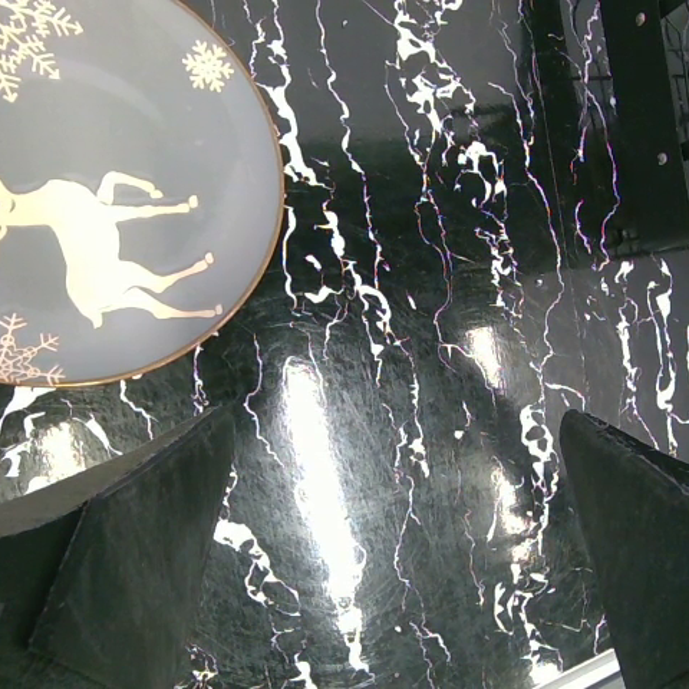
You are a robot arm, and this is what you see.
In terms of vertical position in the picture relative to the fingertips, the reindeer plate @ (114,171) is further up.
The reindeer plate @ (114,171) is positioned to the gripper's left.
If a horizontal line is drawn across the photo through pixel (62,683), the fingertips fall above it.
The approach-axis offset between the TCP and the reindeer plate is 18 cm.
